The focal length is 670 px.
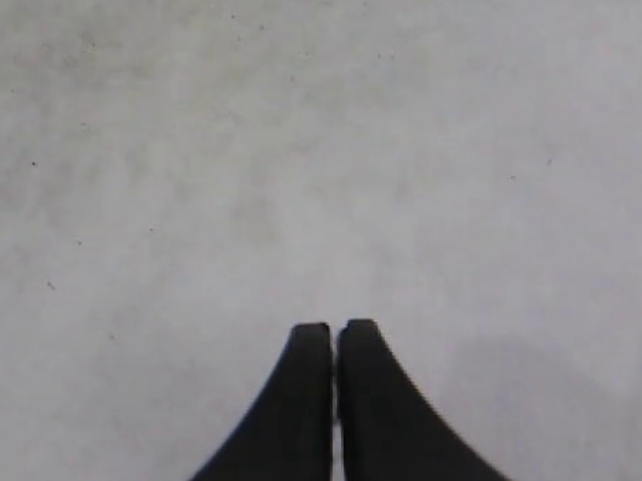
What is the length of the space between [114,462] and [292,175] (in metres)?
0.097

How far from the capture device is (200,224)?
0.215m

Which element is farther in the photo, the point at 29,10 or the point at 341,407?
the point at 29,10

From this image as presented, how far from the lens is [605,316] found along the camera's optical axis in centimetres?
17.8

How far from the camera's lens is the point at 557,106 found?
21.1 centimetres

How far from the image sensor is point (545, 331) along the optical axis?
17.9 centimetres

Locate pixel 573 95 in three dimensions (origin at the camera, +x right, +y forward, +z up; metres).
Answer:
(0.080, 0.212, 0.046)

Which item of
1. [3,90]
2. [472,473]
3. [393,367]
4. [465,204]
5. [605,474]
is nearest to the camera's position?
[472,473]

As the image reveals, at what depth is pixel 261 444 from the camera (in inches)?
3.44

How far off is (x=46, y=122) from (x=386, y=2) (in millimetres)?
134

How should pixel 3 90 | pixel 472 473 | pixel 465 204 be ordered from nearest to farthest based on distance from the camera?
1. pixel 472 473
2. pixel 465 204
3. pixel 3 90

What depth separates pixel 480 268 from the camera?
7.49 inches

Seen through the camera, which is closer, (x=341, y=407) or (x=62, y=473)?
(x=341, y=407)

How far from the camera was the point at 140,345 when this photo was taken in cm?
19.9

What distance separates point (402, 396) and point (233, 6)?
8.00 inches

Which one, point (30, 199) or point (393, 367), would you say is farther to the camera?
point (30, 199)

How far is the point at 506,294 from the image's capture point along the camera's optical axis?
185 millimetres

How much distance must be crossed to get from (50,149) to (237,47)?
0.077 metres

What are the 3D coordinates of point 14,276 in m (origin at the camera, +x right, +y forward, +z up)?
(-0.098, 0.219, -0.011)

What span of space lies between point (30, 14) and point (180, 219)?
132 millimetres

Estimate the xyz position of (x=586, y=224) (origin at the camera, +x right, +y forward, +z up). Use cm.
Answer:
(7.5, 19.1, 0.5)

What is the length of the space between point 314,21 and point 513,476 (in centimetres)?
16.8

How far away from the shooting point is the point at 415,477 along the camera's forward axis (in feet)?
0.260
